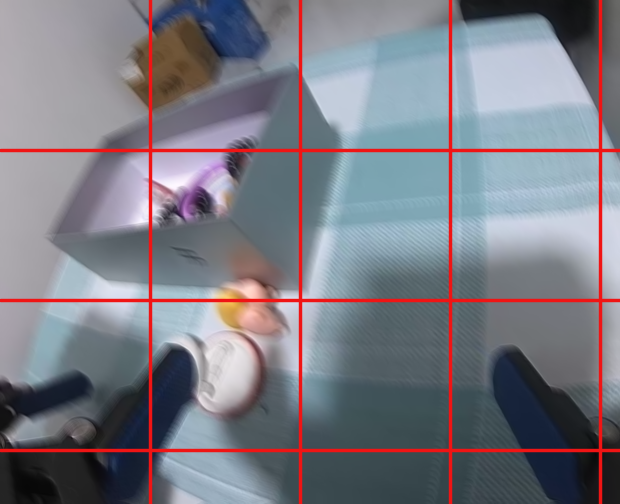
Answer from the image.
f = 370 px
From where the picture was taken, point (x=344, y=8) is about one thousand two hundred ninety-eight millimetres away.
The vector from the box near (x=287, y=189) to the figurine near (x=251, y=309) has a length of fifty-six millimetres.
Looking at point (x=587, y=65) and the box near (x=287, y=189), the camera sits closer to the box near (x=287, y=189).
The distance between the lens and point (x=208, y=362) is one hundred seventy-seven millimetres.
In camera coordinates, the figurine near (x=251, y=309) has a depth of one hundred sixty-one millimetres.
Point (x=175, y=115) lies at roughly two hundred twenty-two millimetres from the camera.
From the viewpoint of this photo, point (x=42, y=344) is two hundred sixty-eight millimetres away.
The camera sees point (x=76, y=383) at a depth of one hundred ninety-eight millimetres.
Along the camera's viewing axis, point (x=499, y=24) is two hundred eighteen millimetres out.
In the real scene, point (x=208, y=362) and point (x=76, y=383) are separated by one hundred ten millimetres, point to point.
